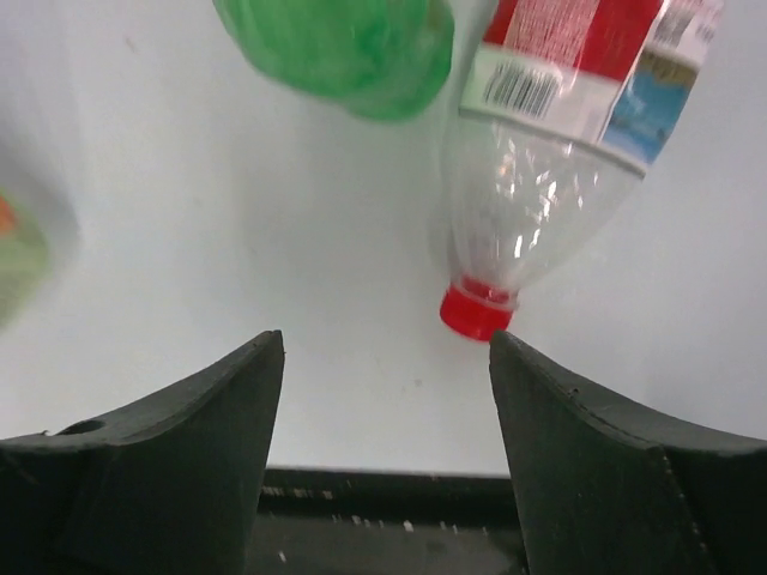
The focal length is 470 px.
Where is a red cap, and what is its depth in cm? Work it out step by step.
Location: (475, 316)
Edge pixels: (445, 298), (508, 324)
Apparent size = √((508 − 445)² + (324 − 298)²) = 68 px
Physical size ≈ 3.0 cm
Distance = focal length × physical size / apparent size = 470 × 3.0 / 68 = 20.7 cm
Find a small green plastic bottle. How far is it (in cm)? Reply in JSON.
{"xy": [376, 56], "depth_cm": 12.2}
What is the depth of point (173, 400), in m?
0.091
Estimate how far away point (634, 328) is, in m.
0.222
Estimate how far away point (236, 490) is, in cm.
10.6
